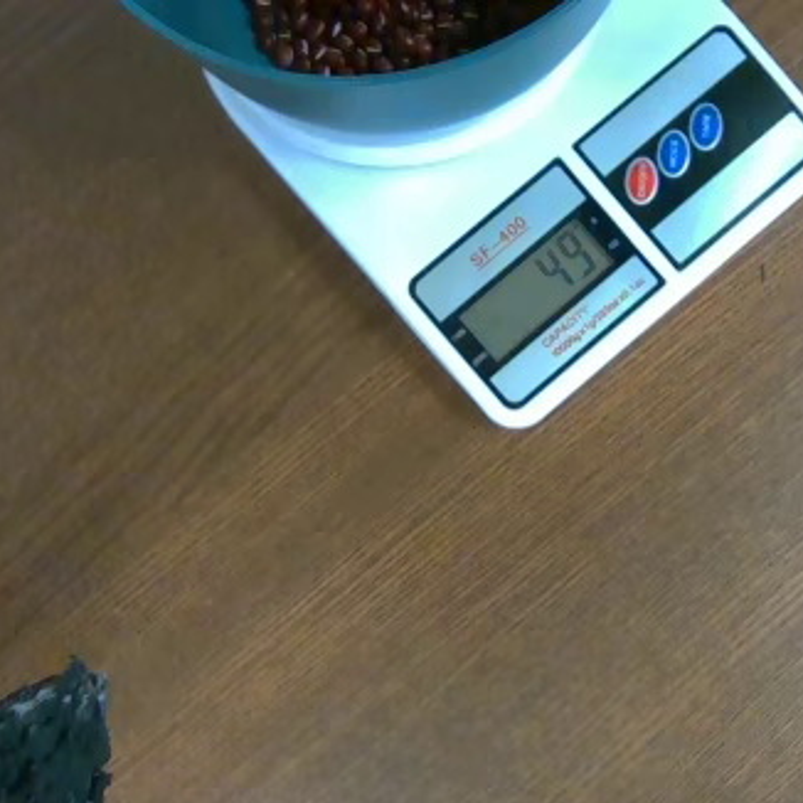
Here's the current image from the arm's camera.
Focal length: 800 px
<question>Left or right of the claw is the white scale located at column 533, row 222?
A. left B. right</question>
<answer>B</answer>
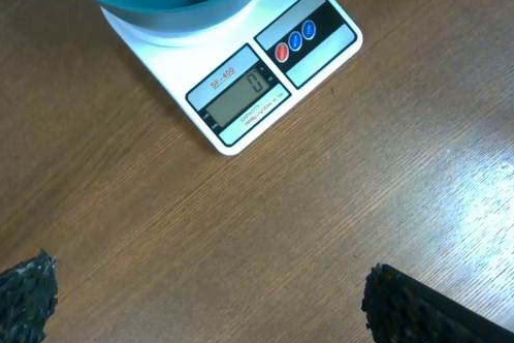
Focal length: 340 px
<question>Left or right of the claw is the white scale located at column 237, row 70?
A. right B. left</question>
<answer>A</answer>
